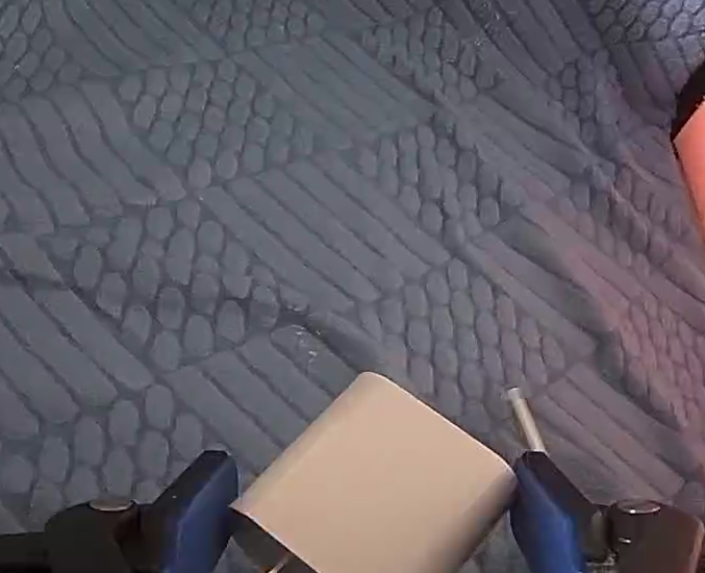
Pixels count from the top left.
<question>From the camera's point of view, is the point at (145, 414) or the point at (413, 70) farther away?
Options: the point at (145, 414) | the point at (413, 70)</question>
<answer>the point at (413, 70)</answer>
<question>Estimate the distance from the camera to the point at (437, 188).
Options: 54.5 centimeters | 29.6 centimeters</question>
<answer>29.6 centimeters</answer>
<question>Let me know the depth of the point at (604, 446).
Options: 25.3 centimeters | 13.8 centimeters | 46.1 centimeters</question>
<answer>25.3 centimeters</answer>
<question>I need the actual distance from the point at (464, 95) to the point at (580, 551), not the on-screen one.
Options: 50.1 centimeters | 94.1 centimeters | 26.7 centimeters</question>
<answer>26.7 centimeters</answer>
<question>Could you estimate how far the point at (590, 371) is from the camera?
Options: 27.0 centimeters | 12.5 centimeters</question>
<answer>27.0 centimeters</answer>
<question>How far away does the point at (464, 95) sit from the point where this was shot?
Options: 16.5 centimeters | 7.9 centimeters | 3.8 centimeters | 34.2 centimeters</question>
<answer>34.2 centimeters</answer>
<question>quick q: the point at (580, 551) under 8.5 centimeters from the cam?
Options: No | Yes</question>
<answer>No</answer>
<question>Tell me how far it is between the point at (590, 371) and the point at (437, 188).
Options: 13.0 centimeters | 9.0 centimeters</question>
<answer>9.0 centimeters</answer>
